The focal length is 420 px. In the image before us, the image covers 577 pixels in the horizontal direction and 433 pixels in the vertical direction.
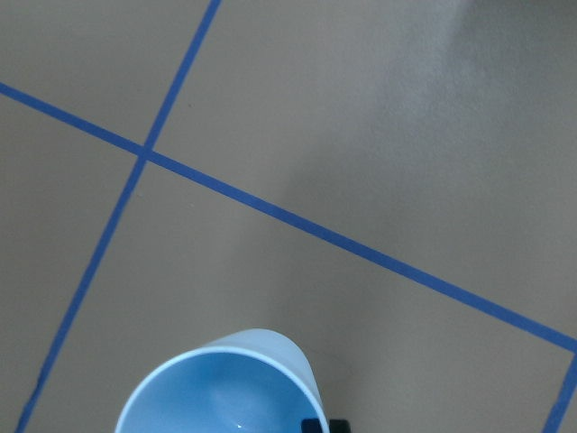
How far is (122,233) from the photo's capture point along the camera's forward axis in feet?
1.26

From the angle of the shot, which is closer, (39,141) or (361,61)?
(361,61)

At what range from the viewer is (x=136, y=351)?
37.4cm

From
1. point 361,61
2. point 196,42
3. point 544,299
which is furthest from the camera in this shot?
point 196,42

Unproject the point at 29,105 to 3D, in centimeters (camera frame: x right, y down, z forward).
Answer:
(-25.7, -10.9, 41.1)

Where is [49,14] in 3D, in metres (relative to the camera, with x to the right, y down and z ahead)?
(-0.241, -0.202, 0.417)

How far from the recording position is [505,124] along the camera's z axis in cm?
34.4

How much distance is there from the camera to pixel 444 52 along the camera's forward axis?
0.36 metres

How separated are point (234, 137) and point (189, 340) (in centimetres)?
18.6

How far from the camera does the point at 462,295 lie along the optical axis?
0.34 metres

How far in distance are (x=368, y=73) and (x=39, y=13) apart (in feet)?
1.10

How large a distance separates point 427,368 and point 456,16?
0.977 feet

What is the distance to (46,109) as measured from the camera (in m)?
0.41

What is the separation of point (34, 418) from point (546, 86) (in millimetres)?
538

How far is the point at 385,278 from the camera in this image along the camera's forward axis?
348 mm

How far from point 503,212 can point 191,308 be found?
27.7 centimetres

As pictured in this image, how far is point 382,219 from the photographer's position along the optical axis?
352 mm

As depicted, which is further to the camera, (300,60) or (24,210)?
(24,210)

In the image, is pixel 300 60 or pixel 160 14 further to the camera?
pixel 160 14

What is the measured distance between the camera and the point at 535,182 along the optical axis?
33.7 cm

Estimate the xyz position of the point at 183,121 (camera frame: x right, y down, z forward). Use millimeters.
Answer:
(-98, -87, 386)

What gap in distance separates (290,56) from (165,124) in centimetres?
13.2

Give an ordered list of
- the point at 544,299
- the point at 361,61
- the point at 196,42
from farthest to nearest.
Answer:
the point at 196,42, the point at 361,61, the point at 544,299
